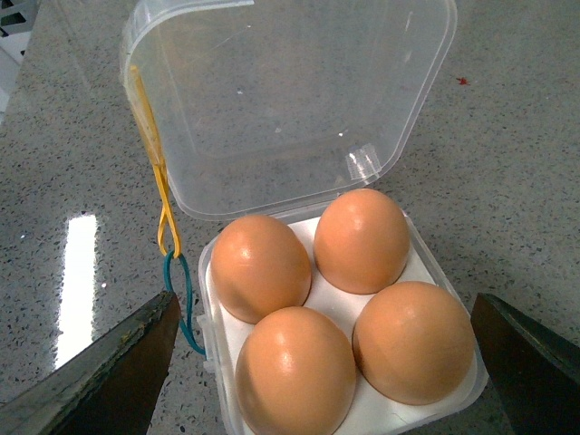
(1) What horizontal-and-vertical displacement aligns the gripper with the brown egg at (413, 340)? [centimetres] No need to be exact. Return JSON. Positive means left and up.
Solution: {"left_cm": -3, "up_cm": -2}
